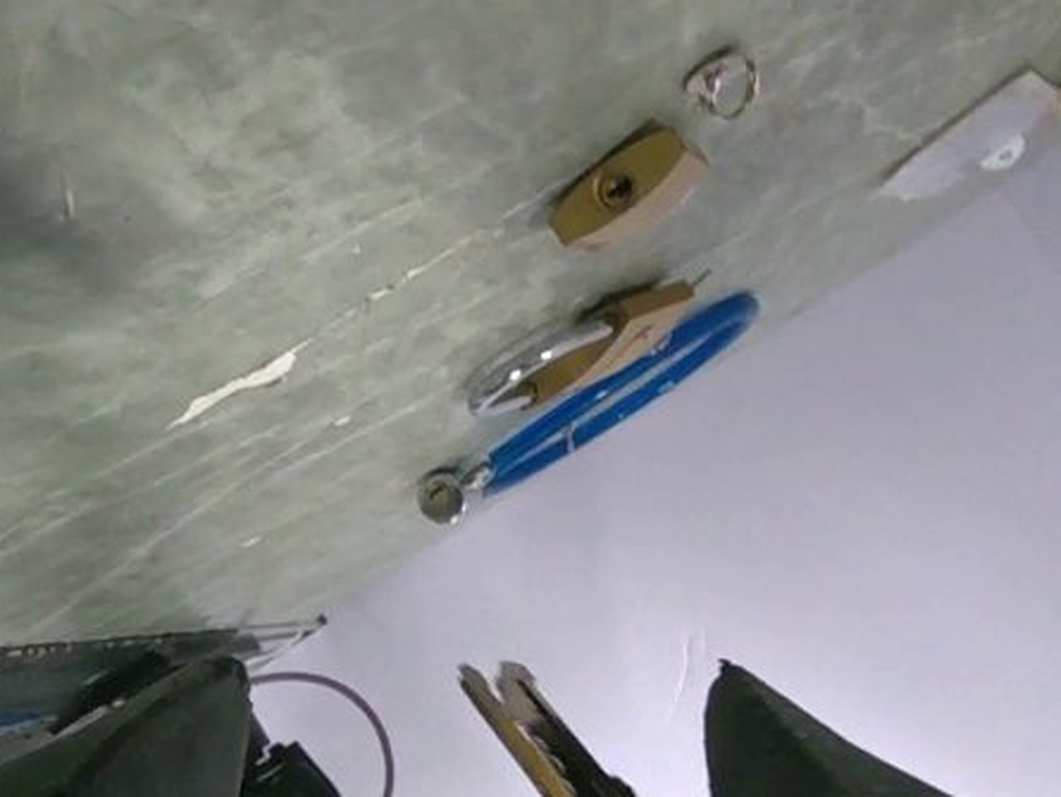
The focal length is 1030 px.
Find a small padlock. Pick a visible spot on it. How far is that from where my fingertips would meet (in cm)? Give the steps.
Where the fingertips would meet: at (472, 676), depth ≈ 14.9 cm
Small padlock: at (633, 189), depth ≈ 24.6 cm
Forward = object depth − fingertip depth = 24.6 − 14.9 = 9.7 cm
Right of the fingertips ≈ 3.4 cm
Down from the fingertips ≈ -10.5 cm
Total distance = √(forward² + right² + down²) = √(9.7² + 3.4² + (-10.5)²) = 14.7 cm
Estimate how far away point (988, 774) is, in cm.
88.9
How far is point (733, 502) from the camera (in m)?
0.901
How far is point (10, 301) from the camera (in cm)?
15.4
